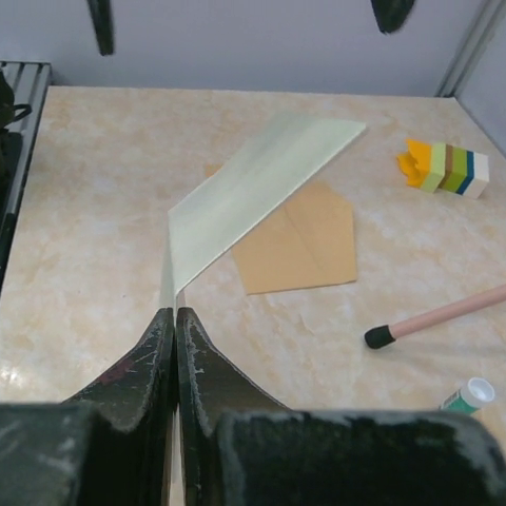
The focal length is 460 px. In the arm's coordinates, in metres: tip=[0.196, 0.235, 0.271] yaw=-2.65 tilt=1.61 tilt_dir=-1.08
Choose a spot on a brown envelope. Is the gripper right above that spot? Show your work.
Brown envelope: at (295, 253)
Where the gripper would land: below the picture
Error right in the picture ≈ 0.158 m
Error up in the picture ≈ 0.272 m
Picture right, in the arm's axes = (cos(yaw), sin(yaw)) = (cos(-2.65), sin(-2.65)) = (-0.882, -0.472)
Picture up, in the arm's axes = (-sin(yaw), cos(yaw)) = (0.472, -0.882)
Move = error right × picture right + error up × picture up = 0.158 × (-0.882, -0.472) + 0.272 × (0.472, -0.882) = (-0.011, -0.314) m
Goal = tip + move = (0.196, 0.235) + (-0.011, -0.314) = (0.185, -0.079) m
Distance to move = √((-0.011)² + (-0.314)²) = 0.314 m
Lined up (within 0.02 m)? 0.314 ≥ 0.02, so no
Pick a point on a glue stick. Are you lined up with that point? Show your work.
Glue stick: at (475, 394)
Where the gripper would land: below the picture
Error right in the picture ≈ 0.248 m
Error up in the picture ≈ 0.068 m
Picture right, in the arm's axes = (cos(yaw), sin(yaw)) = (cos(-2.65), sin(-2.65)) = (-0.882, -0.472)
Picture up, in the arm's axes = (-sin(yaw), cos(yaw)) = (0.472, -0.882)
Move = error right × picture right + error up × picture up = 0.248 × (-0.882, -0.472) + 0.068 × (0.472, -0.882) = (-0.187, -0.177) m
Goal = tip + move = (0.196, 0.235) + (-0.187, -0.177) = (0.009, 0.058) m
Distance to move = √((-0.187)² + (-0.177)²) = 0.257 m
Lined up (within 0.02 m)? 0.257 ≥ 0.02, so no
